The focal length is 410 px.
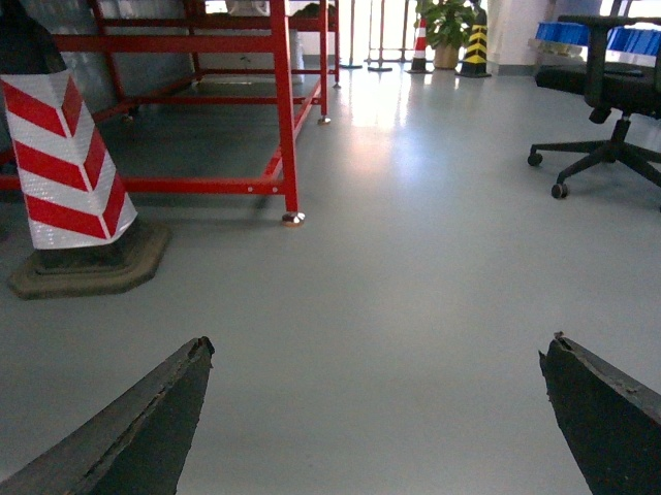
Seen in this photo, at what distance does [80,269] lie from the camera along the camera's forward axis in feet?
3.621

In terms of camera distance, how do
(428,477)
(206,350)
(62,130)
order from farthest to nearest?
(62,130) > (428,477) > (206,350)

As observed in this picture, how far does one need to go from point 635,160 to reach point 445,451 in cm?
151.6

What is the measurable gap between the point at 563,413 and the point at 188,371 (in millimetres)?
83

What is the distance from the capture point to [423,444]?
0.723m

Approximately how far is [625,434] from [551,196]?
1.777 m

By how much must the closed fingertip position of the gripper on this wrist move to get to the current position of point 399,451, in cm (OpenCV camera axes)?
(9.7, 31.5, 61.3)

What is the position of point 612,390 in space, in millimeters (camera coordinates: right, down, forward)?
(51, 25, 77)

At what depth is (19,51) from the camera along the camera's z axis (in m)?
0.898

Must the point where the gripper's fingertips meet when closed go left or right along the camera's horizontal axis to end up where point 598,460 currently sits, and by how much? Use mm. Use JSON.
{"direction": "right", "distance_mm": 43}

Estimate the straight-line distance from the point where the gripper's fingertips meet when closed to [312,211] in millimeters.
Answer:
1421

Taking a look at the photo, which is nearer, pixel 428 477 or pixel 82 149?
pixel 428 477

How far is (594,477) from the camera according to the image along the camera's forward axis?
84 mm

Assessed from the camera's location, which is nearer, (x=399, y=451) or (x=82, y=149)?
(x=399, y=451)

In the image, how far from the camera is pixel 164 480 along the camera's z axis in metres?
0.083

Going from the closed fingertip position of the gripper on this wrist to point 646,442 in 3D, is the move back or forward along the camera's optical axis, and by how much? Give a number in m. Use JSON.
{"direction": "back", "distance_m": 0.032}

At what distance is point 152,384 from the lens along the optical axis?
0.083 metres

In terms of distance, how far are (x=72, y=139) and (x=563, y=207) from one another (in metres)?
1.589

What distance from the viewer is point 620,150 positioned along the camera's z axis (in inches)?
65.14

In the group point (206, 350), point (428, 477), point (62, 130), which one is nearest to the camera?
point (206, 350)

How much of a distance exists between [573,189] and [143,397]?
76.44 inches

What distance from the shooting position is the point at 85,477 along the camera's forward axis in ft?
0.206

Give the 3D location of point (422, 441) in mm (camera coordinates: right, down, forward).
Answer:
(150, 329, 729)

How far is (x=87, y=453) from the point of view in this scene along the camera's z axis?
0.218ft

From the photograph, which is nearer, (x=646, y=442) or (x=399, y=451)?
(x=646, y=442)

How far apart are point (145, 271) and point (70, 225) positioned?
21.3cm

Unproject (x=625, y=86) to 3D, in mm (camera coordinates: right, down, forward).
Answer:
(988, -587, 1416)
